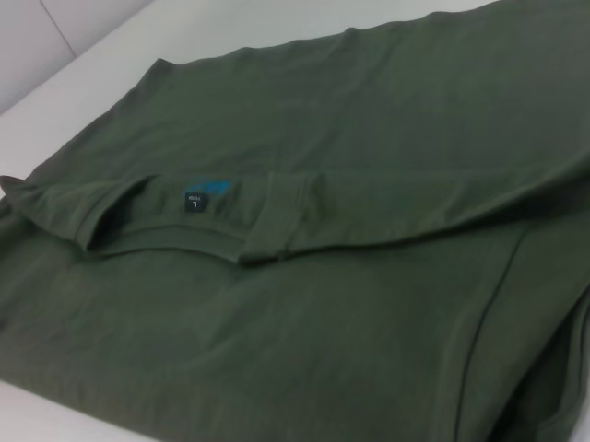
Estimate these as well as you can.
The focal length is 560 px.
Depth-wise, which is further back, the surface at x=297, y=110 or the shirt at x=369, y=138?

The surface at x=297, y=110

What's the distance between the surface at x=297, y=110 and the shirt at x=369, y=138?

10.3 cm

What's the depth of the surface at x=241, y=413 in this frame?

24.6 cm

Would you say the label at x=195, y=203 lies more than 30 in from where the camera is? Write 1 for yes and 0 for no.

0

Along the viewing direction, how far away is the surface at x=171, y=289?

34.3 cm

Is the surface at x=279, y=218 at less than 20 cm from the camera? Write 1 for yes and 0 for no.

0

